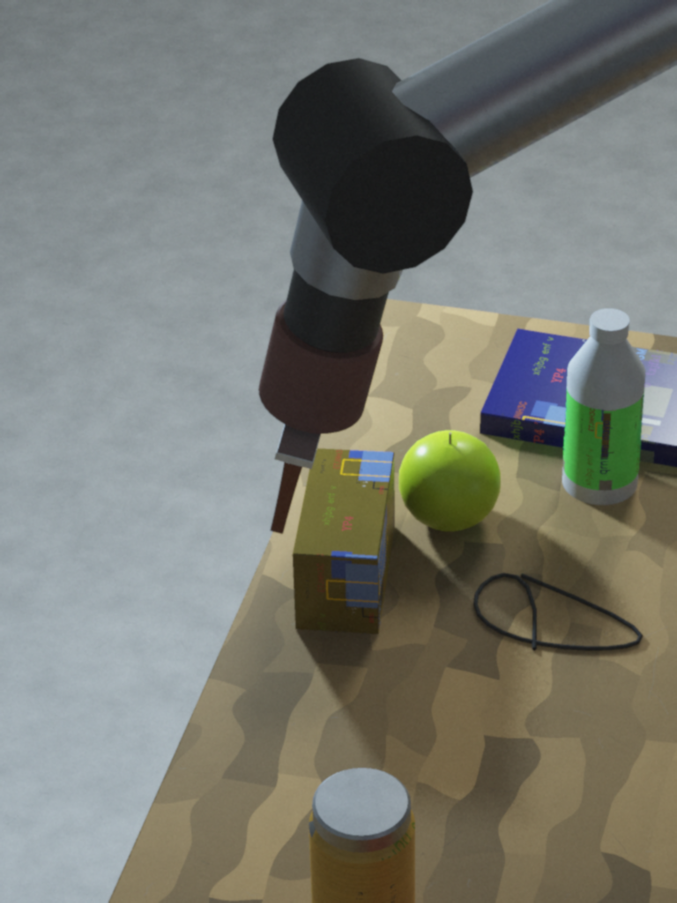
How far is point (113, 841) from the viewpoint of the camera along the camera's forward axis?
2.89m

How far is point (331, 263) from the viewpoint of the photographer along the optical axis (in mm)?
1317

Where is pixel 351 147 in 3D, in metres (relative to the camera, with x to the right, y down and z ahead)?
(0.007, -0.162, 1.255)

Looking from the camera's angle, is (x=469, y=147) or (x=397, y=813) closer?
(x=469, y=147)

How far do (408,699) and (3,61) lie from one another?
298.9 centimetres

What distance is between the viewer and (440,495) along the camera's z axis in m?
1.82

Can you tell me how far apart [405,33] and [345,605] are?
292.3 centimetres

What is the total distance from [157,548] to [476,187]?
1.08 metres

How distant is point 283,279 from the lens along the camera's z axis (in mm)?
3863

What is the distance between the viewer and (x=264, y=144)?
421.2cm

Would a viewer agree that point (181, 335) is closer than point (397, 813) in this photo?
No

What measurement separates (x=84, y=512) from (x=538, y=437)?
1538 mm

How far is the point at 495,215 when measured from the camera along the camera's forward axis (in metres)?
4.01

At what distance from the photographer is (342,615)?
1.77m

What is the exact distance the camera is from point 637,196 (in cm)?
404.7

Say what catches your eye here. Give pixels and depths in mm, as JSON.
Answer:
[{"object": "box", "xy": [345, 541], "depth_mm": 1745}, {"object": "jar", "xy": [362, 839], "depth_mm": 1430}]

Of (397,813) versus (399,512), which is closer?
(397,813)

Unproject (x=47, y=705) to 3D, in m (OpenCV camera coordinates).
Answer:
(-0.381, 0.331, 3.080)
